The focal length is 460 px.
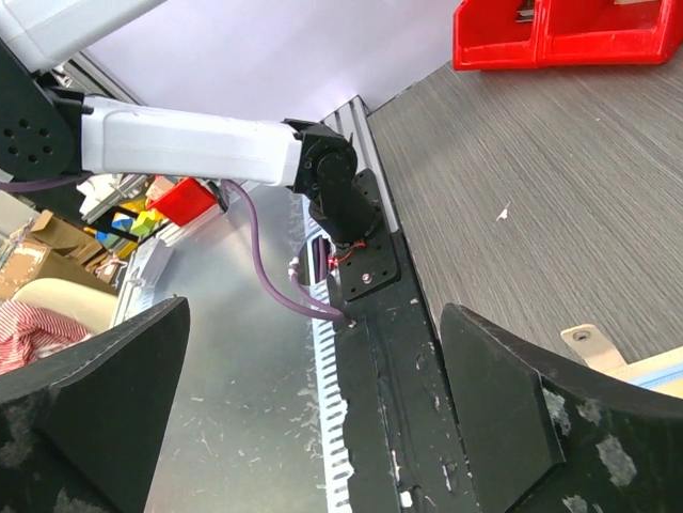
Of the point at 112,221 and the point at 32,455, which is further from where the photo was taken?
the point at 112,221

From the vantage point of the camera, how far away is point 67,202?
1380 mm

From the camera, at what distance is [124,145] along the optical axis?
377 millimetres

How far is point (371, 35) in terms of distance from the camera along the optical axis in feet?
2.305

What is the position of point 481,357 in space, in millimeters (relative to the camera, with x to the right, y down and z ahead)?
(33, 24, 111)

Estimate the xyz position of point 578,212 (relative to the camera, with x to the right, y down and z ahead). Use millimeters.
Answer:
(205, -38, 408)

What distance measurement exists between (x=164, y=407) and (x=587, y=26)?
0.583 metres

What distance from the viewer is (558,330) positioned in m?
0.360

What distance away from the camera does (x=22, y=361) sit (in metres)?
1.389

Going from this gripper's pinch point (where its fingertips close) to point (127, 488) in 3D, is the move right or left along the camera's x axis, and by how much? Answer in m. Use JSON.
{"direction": "left", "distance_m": 0.038}

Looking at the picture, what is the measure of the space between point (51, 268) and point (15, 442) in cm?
331.9

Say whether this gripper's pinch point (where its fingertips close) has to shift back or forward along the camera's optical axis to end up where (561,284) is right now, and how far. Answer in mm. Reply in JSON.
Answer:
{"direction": "forward", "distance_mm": 230}

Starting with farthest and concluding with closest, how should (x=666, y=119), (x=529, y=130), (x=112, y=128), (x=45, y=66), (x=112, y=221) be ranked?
1. (x=112, y=221)
2. (x=529, y=130)
3. (x=666, y=119)
4. (x=112, y=128)
5. (x=45, y=66)

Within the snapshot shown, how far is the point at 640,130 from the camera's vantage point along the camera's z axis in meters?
0.417

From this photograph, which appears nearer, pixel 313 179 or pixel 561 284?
pixel 561 284

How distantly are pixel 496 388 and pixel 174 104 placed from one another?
75.5cm

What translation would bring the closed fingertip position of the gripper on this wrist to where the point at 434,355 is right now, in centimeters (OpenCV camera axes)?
(9.2, 7.0, 26.1)

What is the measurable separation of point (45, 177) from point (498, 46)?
1.597ft

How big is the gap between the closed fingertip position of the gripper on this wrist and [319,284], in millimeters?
406

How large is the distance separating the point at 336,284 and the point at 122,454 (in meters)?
0.432

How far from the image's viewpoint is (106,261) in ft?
11.162

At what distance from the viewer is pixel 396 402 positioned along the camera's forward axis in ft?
1.334

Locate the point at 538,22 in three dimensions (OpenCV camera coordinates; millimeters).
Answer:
(205, -244, 490)

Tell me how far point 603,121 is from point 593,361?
9.73 inches

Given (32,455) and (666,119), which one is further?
(666,119)

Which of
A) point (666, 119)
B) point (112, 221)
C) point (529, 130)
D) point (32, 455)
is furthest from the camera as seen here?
point (112, 221)

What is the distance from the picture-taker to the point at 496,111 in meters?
0.546
